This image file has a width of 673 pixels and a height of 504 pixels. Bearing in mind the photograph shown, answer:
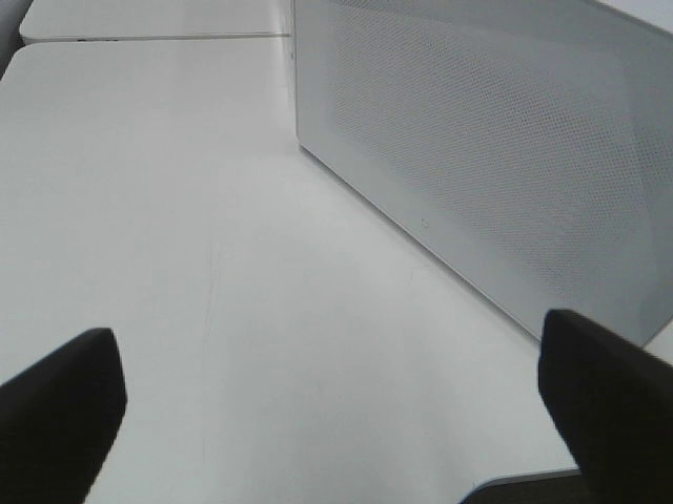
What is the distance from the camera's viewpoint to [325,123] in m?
0.49

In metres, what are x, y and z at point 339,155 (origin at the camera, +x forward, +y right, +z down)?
(0.504, 0.004, -0.072)

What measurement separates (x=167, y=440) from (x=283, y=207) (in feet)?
0.75

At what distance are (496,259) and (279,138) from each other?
27.8 centimetres

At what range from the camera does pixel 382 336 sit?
41.1 centimetres

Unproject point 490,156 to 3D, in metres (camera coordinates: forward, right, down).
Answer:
(0.354, 0.106, -0.049)

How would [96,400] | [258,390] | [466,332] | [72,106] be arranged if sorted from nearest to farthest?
1. [96,400]
2. [258,390]
3. [466,332]
4. [72,106]

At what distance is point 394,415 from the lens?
1.212 feet

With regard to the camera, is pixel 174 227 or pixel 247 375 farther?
pixel 174 227

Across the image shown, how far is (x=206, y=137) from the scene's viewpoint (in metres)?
0.56

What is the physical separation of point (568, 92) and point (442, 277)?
20.1 cm

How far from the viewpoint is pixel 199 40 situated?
69.4cm

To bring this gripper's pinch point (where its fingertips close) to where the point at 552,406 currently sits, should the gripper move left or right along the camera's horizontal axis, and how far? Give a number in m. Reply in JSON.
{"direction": "right", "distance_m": 0.049}

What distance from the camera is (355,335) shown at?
0.41 metres

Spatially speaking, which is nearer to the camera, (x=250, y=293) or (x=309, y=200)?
(x=250, y=293)

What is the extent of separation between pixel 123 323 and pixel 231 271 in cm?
9.4

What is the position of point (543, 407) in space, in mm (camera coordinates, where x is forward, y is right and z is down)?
(377, 150, 129)

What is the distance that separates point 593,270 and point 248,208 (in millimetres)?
300

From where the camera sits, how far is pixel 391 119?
0.41 metres

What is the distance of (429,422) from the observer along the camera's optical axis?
367mm

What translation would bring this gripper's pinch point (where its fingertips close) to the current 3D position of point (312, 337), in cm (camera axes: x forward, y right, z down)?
(28.8, -1.7, 5.4)

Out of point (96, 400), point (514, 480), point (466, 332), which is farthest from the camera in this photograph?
point (466, 332)

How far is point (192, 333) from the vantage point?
408mm

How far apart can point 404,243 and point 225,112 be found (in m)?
0.27

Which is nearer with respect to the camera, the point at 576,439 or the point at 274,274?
the point at 576,439

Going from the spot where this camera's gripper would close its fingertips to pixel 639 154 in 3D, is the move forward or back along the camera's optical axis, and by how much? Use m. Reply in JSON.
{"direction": "forward", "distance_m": 0.154}

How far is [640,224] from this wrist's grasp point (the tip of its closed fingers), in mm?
245
